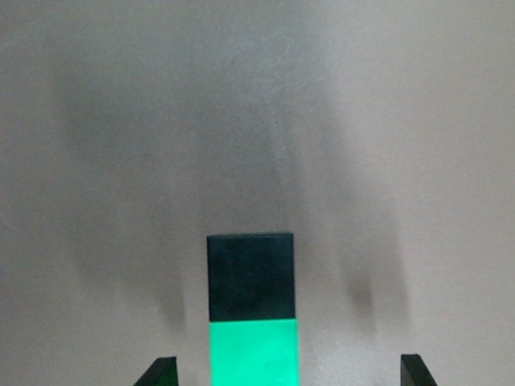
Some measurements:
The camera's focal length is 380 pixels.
To center on the small bright green solid cube, the arm must translate left.
The small bright green solid cube has a depth from the camera of 5.7 inches.
